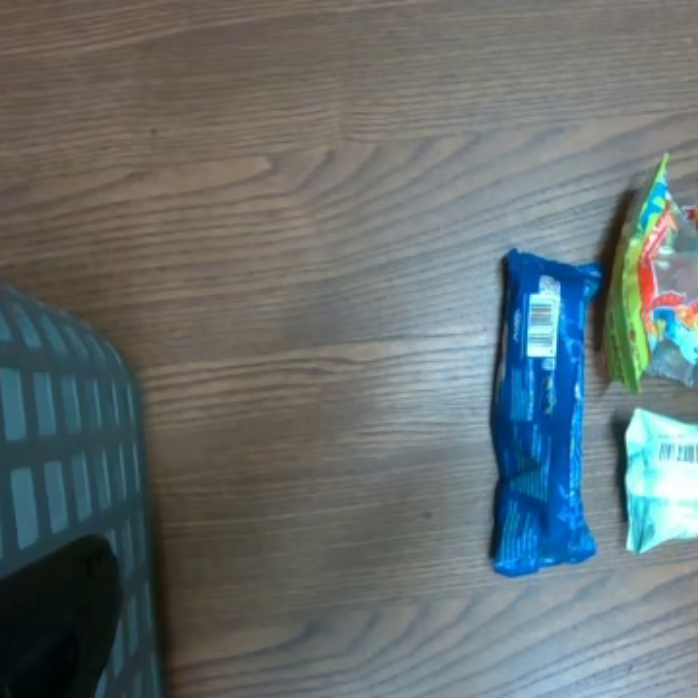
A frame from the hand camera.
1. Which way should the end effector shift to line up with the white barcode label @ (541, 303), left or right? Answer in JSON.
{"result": "right"}
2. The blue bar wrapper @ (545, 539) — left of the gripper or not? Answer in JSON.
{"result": false}
